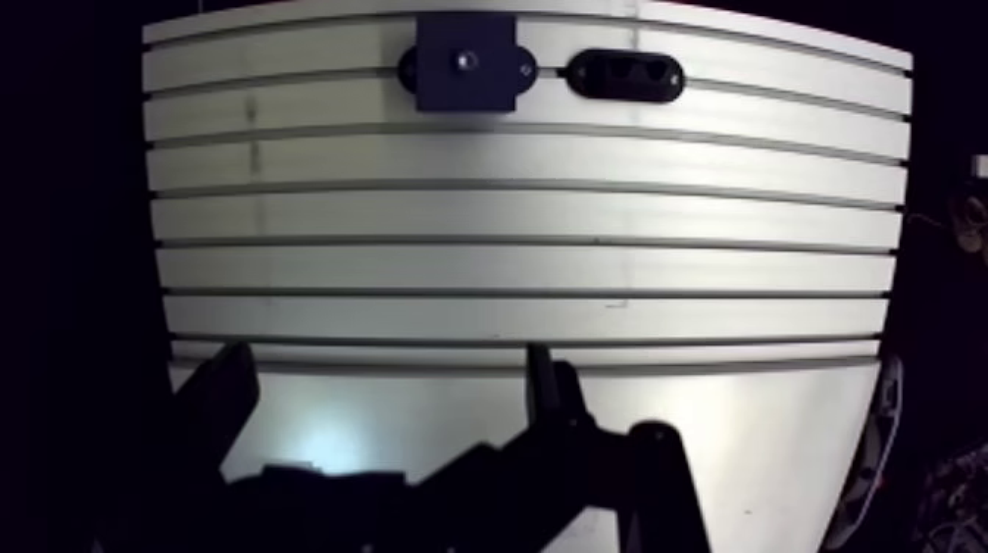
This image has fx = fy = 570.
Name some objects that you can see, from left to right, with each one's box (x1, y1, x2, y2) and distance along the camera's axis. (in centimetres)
- black oval plastic part: [397, 47, 538, 94]; 45.0 cm
- black oval plastic part: [562, 49, 687, 103]; 43.1 cm

